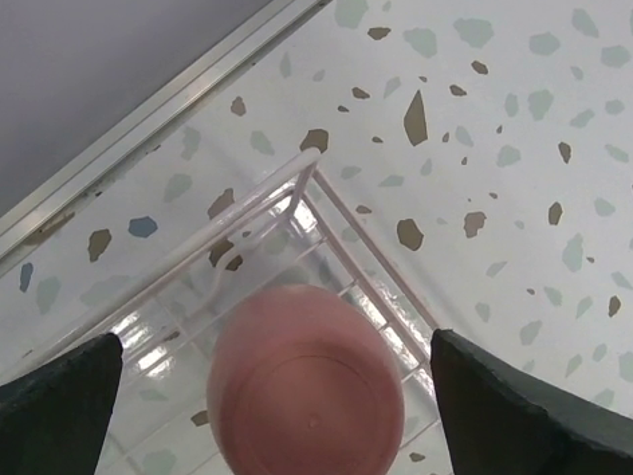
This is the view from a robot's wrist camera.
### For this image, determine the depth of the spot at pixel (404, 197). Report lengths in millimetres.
Around 305 millimetres.

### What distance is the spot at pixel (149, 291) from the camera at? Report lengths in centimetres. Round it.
The camera is 28 centimetres from the spot at pixel (149, 291).

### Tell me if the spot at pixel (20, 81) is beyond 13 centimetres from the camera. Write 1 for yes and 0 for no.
1

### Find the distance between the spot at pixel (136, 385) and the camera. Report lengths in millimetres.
283 millimetres, roughly.

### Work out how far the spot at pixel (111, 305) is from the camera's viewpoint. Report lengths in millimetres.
It's roughly 284 millimetres from the lens.

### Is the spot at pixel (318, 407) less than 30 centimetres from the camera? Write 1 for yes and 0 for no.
1

